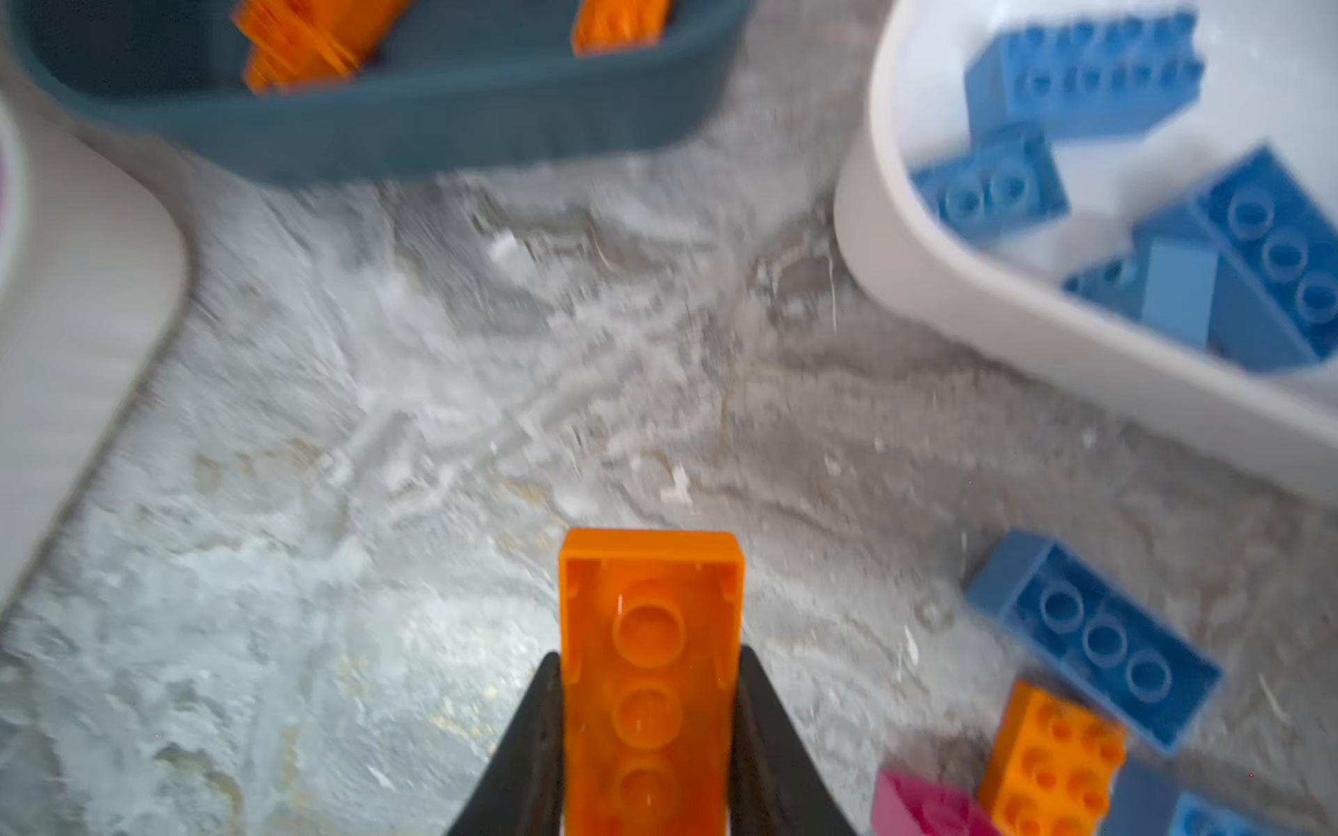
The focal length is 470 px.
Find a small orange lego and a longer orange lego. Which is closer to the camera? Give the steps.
Small orange lego: pixel (638, 27), depth ≈ 17.8 cm
Longer orange lego: pixel (652, 587), depth ≈ 8.0 cm
Compare the depths: 8.0 < 17.8
Closer to the camera: longer orange lego
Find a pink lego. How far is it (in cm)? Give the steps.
Pixel: (917, 808)
Edge pixels: (873, 802), (975, 802)
Size in the image = 975 - 873 = 102 px
True size ≈ 3.6 cm
Depth = focal length * true size / size in the image = 470 * 3.6 / 102 = 16.6 cm
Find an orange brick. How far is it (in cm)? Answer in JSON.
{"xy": [1056, 759], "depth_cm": 16.1}
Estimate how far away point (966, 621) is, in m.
0.175
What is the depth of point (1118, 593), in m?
0.151
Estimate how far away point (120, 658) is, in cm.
19.8
